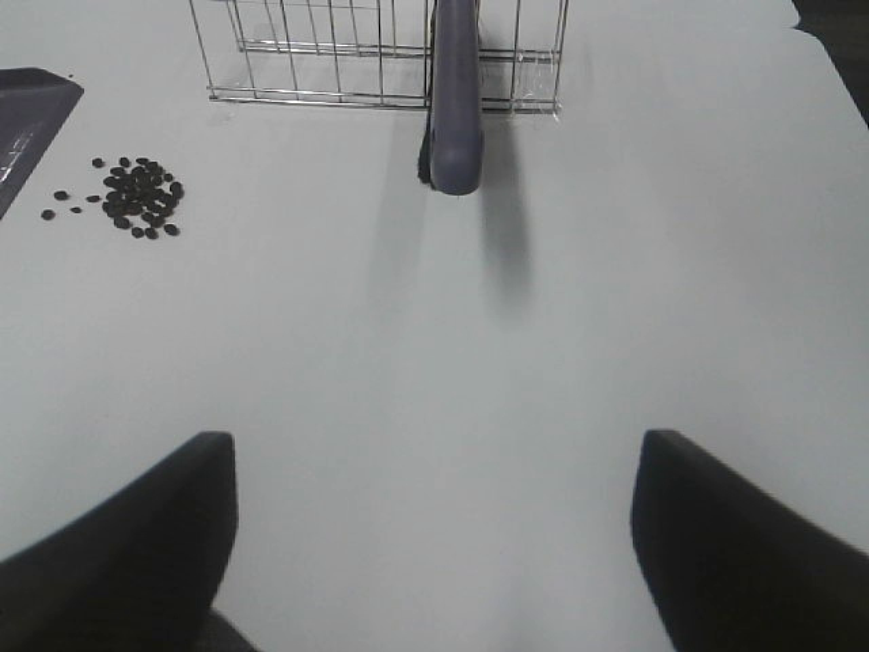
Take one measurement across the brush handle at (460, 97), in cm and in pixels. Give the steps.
Real size ≈ 2.5 cm
Opposite edges: (432, 97), (479, 97)
Apparent size = 479 - 432 = 47 px
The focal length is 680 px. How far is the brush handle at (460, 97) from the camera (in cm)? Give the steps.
Depth = focal length × real size / apparent size = 680 × 2.5 / 47 = 36.2 cm
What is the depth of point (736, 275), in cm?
46.4
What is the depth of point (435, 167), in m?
0.348
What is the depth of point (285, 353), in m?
0.421
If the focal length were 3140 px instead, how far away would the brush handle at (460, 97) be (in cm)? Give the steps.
Depth = focal length × real size / apparent size = 3140 × 2.5 / 47 = 167.0 cm
